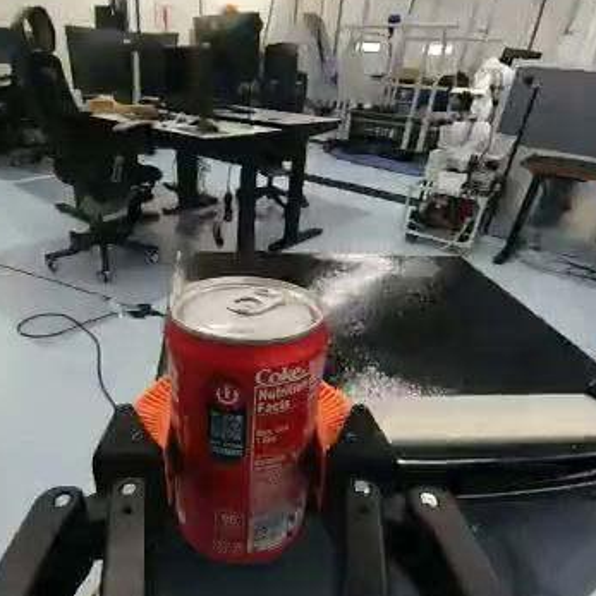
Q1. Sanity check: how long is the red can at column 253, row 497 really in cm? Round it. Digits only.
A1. 12

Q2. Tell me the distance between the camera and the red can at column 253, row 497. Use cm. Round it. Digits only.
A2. 16

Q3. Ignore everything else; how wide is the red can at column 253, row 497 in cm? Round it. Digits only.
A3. 5

